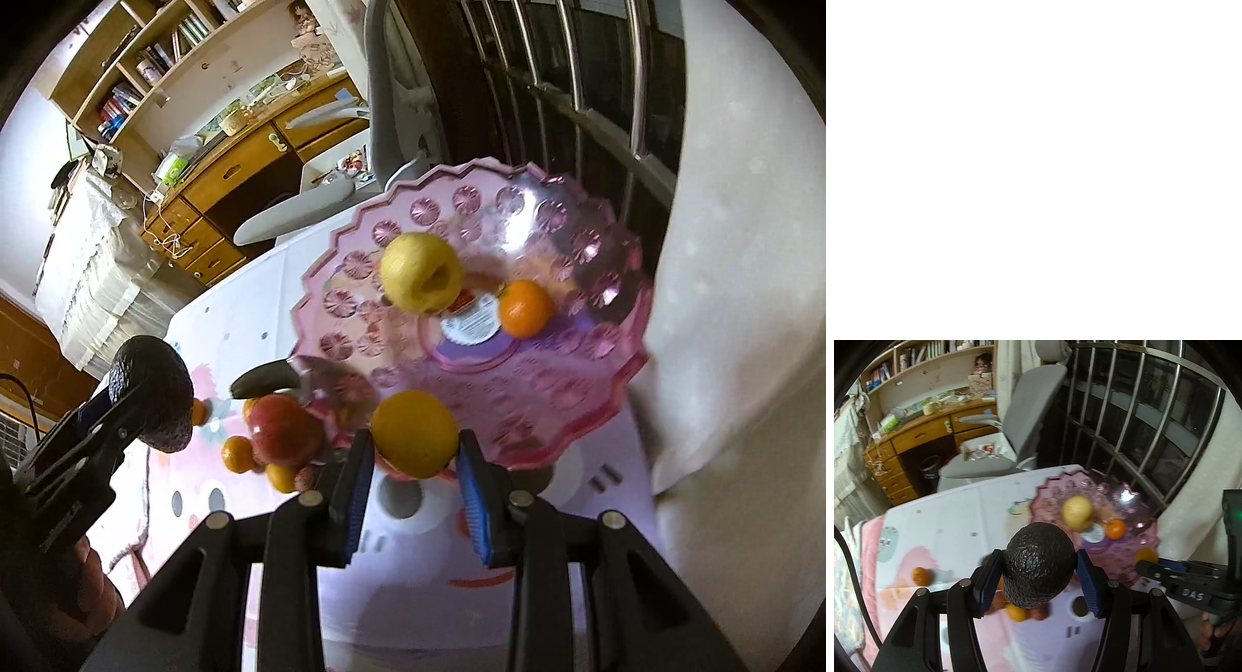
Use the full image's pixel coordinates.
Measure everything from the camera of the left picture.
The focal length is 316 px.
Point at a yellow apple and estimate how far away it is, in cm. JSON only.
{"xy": [420, 272], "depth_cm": 23.3}
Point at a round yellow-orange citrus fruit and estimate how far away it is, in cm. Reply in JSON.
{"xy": [414, 433], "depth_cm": 10.7}
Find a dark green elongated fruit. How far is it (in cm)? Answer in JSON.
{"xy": [266, 385], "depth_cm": 28.0}
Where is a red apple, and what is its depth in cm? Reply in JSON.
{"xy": [281, 430], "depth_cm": 23.0}
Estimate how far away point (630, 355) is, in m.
0.152
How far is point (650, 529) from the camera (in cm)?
15.7
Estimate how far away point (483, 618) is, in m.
0.174
